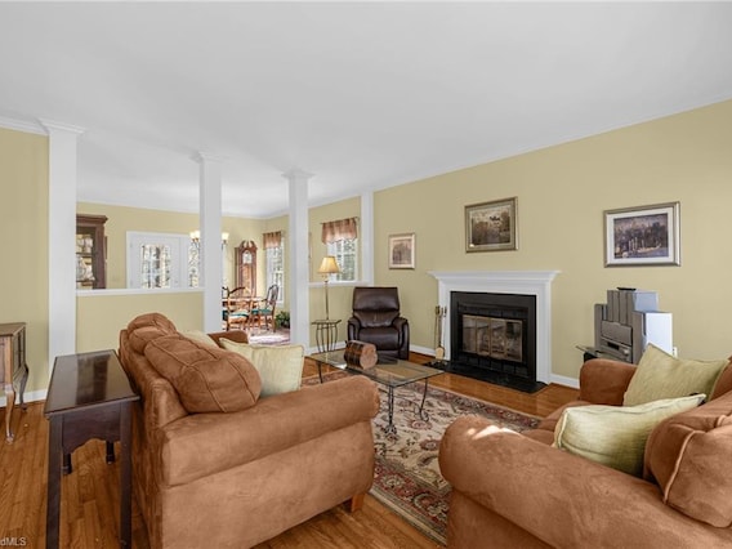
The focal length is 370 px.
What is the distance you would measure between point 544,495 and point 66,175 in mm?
4527

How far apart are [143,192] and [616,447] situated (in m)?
7.34

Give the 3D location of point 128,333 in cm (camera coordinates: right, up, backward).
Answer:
(-142, -35, -230)

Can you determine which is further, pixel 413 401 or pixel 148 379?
pixel 413 401

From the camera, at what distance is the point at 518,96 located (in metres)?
2.88

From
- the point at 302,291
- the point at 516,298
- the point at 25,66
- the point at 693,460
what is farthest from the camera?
the point at 302,291

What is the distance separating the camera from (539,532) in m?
0.99

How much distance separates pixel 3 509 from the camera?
77.1 inches

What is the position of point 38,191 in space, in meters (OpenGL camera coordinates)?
(-3.01, 0.77, -3.59)

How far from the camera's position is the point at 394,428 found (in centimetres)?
279

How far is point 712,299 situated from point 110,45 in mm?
4630

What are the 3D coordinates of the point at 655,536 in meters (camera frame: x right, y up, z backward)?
(0.64, -0.58, -0.79)

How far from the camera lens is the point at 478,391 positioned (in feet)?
12.0

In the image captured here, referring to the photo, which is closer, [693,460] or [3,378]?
[693,460]

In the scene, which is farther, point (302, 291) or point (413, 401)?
point (302, 291)

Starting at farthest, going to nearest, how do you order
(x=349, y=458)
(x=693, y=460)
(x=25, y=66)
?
(x=25, y=66) > (x=349, y=458) > (x=693, y=460)

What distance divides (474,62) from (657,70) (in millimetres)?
1289

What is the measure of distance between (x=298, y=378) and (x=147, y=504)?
0.75 m

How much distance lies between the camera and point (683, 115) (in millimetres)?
2958

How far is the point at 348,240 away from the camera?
6.68 m

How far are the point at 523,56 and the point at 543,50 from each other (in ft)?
0.38

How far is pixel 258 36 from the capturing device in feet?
7.30

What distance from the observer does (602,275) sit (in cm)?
345
